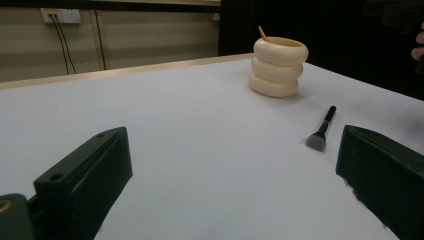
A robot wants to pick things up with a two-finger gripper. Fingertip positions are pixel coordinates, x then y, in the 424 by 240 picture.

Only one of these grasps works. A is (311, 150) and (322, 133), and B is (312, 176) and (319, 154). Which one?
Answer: A

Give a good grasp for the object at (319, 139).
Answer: [[292, 142], [337, 141]]

